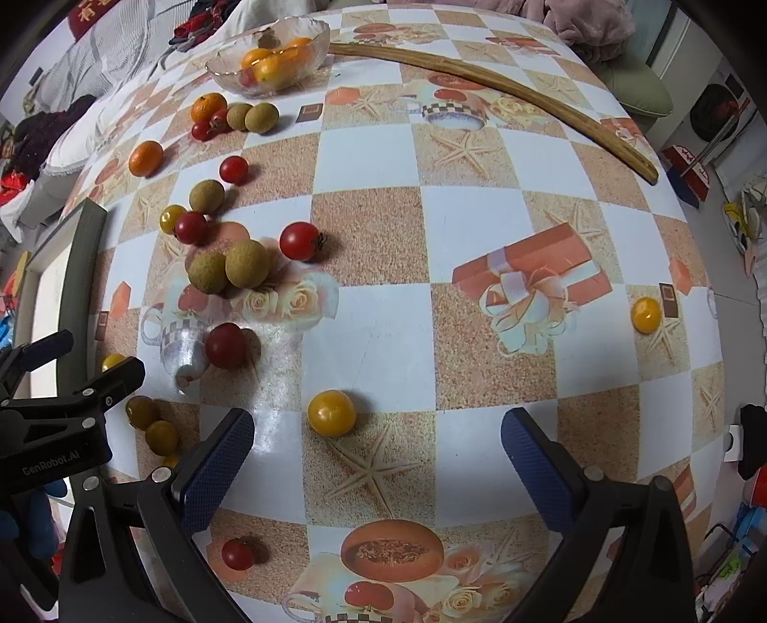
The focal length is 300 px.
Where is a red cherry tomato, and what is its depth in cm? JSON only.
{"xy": [302, 238], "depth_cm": 14.2}
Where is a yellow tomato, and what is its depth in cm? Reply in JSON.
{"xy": [331, 411], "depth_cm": 12.3}
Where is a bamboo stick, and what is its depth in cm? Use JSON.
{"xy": [565, 113], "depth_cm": 16.1}
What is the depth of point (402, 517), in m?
0.12
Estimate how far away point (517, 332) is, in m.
0.14
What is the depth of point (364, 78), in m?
0.20
